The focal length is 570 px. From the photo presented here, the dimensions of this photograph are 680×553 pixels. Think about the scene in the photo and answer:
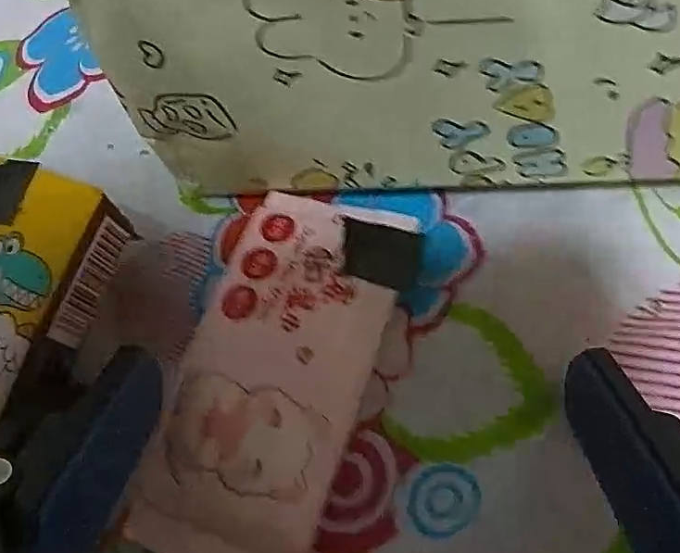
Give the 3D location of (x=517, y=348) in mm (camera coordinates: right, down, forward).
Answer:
(40, 17, 124)

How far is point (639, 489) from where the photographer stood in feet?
0.253

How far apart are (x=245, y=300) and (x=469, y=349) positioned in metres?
0.053

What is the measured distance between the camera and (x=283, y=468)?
0.388 ft

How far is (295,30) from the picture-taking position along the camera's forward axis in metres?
0.100

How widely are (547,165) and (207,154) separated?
0.274 ft

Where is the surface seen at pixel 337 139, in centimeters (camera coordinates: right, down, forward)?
(-0.1, -3.1, 12.8)

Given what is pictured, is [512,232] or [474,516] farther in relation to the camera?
[512,232]

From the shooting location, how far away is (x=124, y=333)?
0.141 metres

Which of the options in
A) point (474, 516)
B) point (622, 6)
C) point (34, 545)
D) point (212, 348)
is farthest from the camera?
point (212, 348)

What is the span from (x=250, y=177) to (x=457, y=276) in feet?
0.189

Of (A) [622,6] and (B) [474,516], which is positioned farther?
(B) [474,516]

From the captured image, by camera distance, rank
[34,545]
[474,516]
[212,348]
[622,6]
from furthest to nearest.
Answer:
[212,348] → [474,516] → [622,6] → [34,545]

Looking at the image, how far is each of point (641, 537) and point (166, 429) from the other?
0.100 m

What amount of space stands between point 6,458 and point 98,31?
0.277 ft

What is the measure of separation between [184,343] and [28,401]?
0.138ft

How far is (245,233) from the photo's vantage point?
0.459 feet

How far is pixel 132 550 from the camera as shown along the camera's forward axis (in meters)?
0.114

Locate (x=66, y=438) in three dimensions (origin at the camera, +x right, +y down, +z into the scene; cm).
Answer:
(-4.4, 2.7, 8.3)

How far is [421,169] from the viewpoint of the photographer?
13.6 cm

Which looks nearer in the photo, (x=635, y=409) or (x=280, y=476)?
(x=635, y=409)

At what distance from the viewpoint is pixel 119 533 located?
0.381ft

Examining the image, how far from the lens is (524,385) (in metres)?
0.120
